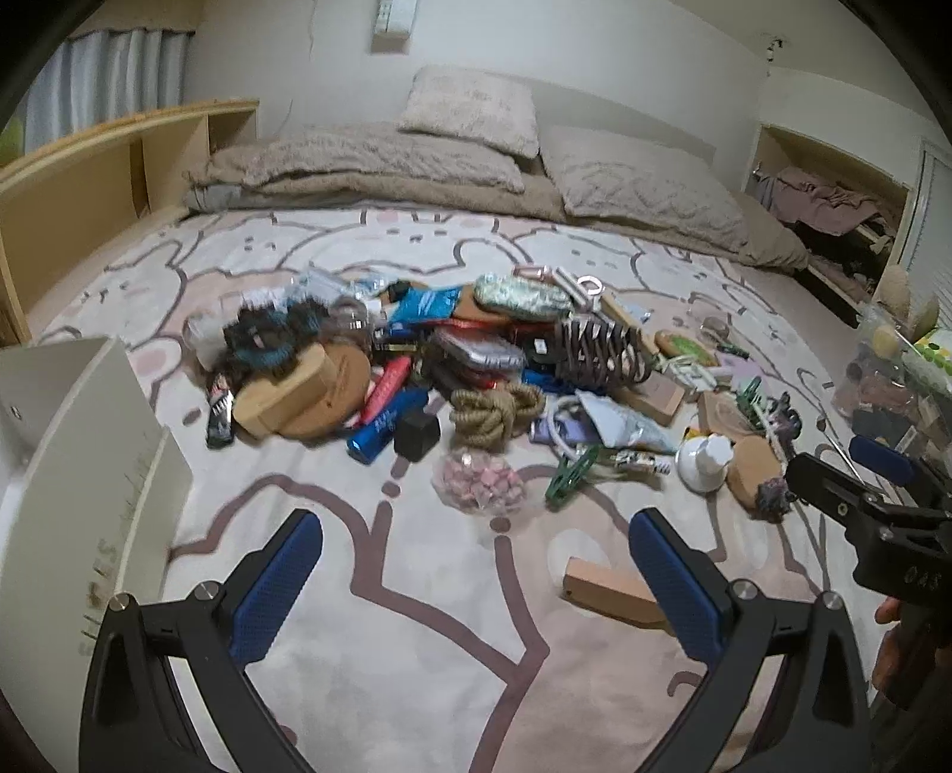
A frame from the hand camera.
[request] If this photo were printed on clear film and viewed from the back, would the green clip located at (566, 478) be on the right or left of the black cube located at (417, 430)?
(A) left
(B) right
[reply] A
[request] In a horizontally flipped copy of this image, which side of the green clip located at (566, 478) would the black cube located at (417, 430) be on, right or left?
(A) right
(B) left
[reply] A
